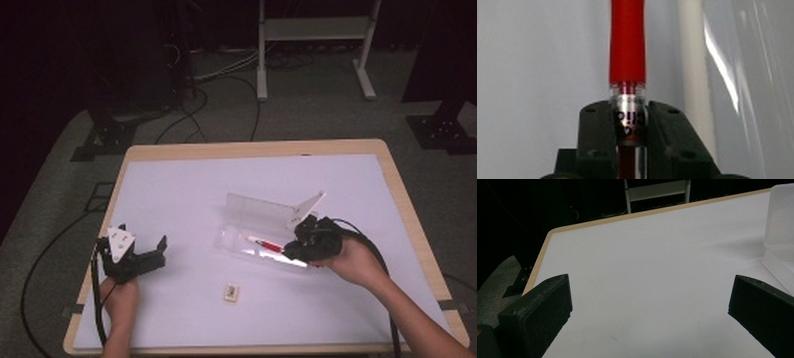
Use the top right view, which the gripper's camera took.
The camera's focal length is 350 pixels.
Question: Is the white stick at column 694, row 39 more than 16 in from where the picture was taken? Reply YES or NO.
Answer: NO

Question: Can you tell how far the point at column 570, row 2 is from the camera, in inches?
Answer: Estimated at 7.6 in.

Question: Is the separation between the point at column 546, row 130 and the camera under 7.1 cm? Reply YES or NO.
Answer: NO

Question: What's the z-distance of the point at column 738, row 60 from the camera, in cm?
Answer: 19.1 cm from the camera.

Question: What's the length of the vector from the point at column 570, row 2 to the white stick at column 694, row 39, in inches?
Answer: They're about 2.8 in apart.

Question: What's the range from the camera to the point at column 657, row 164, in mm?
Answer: Around 82 mm.

